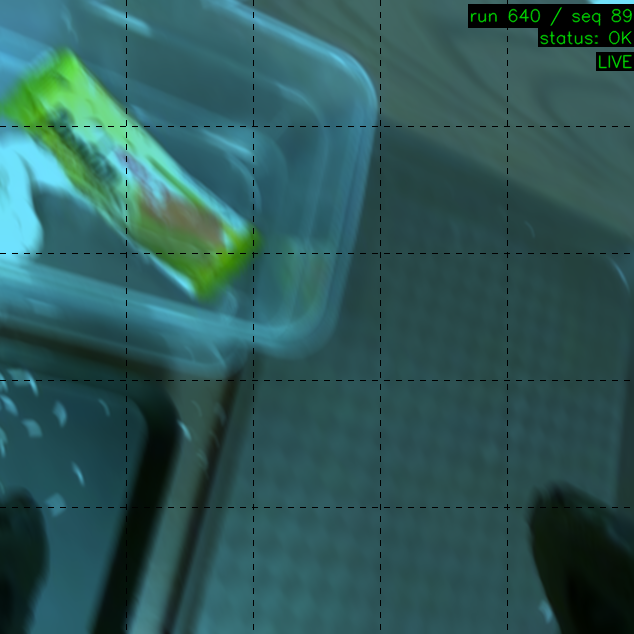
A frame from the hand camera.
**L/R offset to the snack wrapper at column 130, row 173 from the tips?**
left: 78mm

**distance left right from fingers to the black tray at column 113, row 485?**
left: 85mm

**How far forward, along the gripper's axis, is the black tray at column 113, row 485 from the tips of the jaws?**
147mm

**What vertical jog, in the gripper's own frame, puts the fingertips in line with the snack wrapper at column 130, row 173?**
up: 10mm

